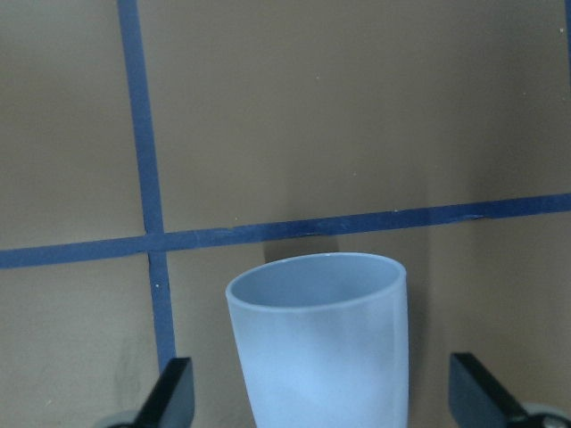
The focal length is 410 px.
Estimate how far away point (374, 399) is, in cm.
16.1
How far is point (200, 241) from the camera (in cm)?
22.3
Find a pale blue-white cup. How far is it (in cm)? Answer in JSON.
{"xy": [319, 325], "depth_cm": 14.9}
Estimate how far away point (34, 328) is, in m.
0.22
